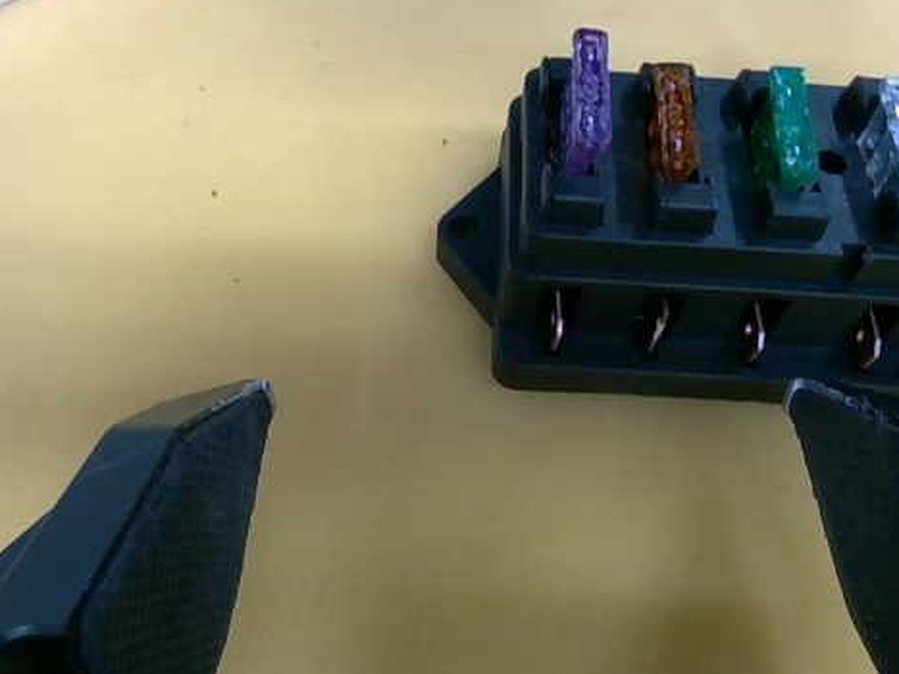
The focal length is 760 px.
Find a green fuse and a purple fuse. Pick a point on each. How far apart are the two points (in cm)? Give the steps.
Green fuse: pixel (786, 145), depth ≈ 10.1 cm
Purple fuse: pixel (588, 95), depth ≈ 10.1 cm
Difference across the image ≈ 2.7 cm
Depth difference = 10.1 - 10.1 = 0.0 cm
Distance = √(difference across the image² + depth difference²) = √(2.7² + 0.0²) = 2.7 cm
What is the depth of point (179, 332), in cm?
12.3
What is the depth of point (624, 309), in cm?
11.0
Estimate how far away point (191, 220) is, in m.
0.136
